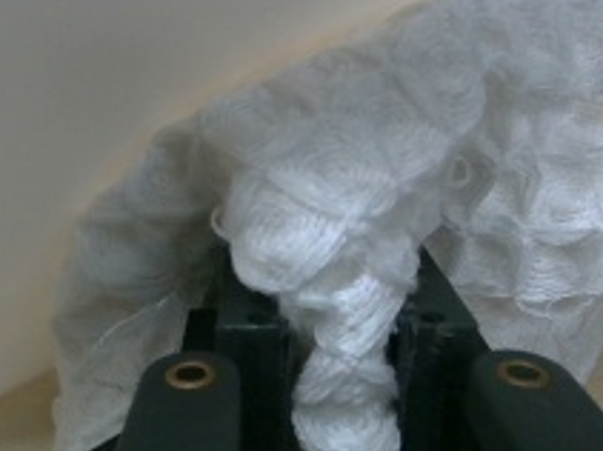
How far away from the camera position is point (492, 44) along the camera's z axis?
3.45 inches

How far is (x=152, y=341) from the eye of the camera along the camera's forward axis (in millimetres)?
96

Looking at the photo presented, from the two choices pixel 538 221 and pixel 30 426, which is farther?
pixel 30 426

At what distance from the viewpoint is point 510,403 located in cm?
6.7

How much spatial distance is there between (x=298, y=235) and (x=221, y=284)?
0.02 m

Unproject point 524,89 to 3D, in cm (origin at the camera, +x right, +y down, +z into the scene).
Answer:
(3.1, -1.9, 9.0)

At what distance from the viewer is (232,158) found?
0.08m

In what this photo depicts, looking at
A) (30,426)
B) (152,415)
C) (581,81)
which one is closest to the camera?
(152,415)

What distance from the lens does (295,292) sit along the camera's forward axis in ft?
0.26

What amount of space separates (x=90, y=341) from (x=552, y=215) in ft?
0.24

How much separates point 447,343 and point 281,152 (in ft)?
0.10

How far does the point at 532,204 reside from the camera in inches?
3.67

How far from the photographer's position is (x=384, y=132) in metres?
0.08

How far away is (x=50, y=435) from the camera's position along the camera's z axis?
0.14 metres

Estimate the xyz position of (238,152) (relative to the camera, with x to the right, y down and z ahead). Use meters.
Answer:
(-0.008, -0.010, 0.082)

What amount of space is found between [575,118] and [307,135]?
41 millimetres

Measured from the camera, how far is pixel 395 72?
84 millimetres

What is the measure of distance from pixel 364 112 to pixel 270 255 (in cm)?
2.3

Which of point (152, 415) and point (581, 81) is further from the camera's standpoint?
point (581, 81)

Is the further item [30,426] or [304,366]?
[30,426]

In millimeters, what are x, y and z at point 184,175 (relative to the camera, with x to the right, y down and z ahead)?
(-17, -7, 89)

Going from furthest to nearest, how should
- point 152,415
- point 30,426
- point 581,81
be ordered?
point 30,426
point 581,81
point 152,415
